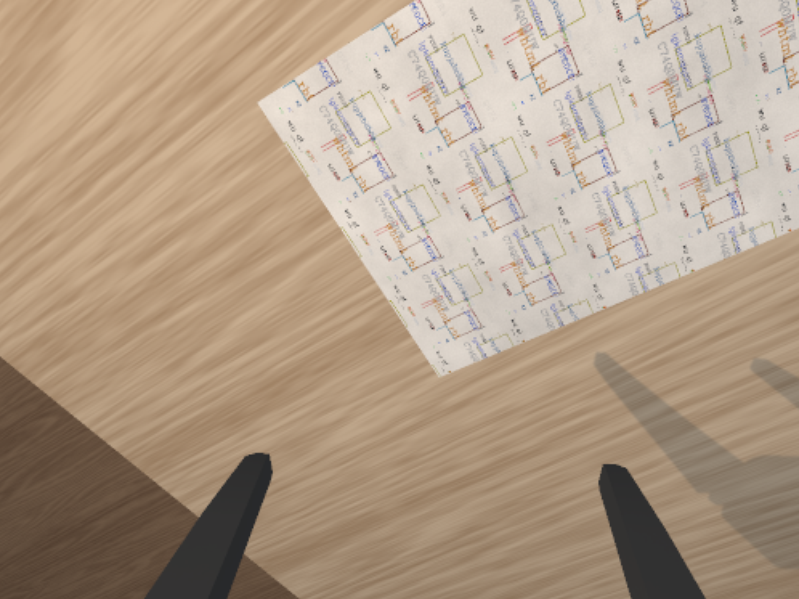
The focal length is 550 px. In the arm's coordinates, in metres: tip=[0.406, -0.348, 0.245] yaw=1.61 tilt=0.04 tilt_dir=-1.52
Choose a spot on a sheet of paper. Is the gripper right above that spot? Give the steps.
Sheet of paper: at (588, 130)
Where the gripper would land: (465, 172)
Gap right in the image ≈ 0.067 m
Gap up in the image ≈ 0.026 m
Image right, in the arm's axes = (cos(yaw), sin(yaw)) = (cos(1.61), sin(1.61)) = (-0.039, 0.999)
Image up, in the arm's axes = (-sin(yaw), cos(yaw)) = (-0.999, -0.039)
Move = gap right × image right + gap up × image up = 0.067 × (-0.039, 0.999) + 0.026 × (-0.999, -0.039) = (-0.029, 0.066) m
New position = tip + move = (0.406, -0.348) + (-0.029, 0.066) = (0.377, -0.282) m
Length of the move = √((-0.029)² + 0.066²) = 0.072 m
Lined up (within 0.02 m)? 0.072 ≥ 0.02, so no
